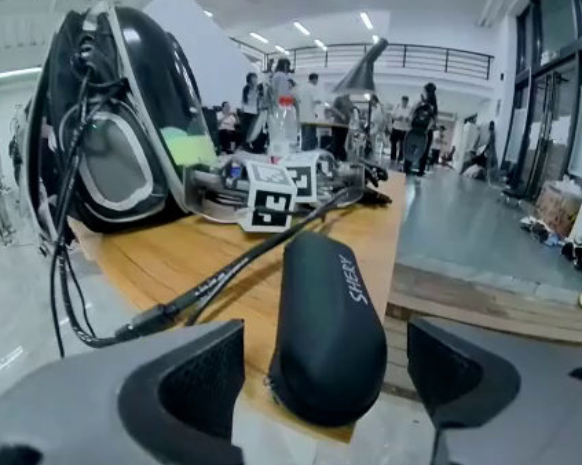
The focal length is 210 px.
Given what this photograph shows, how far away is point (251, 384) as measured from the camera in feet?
0.423

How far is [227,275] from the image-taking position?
0.194m

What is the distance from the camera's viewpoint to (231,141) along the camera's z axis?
4.219m

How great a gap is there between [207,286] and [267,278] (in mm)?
67

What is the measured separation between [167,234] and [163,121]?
6.88 inches

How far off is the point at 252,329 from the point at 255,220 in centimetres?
15.1

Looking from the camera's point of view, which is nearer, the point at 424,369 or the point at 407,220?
the point at 424,369

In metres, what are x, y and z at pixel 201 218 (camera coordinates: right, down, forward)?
(-0.162, -0.025, 0.370)

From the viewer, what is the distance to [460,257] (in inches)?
46.45

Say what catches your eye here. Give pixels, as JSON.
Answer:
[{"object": "case", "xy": [330, 322]}]

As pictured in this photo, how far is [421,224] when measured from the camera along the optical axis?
1640 mm

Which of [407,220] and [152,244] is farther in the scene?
[407,220]

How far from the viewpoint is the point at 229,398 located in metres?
0.082

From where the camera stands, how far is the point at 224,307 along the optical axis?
7.62 inches

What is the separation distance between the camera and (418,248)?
4.390 ft

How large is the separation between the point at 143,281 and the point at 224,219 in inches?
6.28

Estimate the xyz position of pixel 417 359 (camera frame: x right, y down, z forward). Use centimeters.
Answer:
(5.7, 6.1, 7.8)
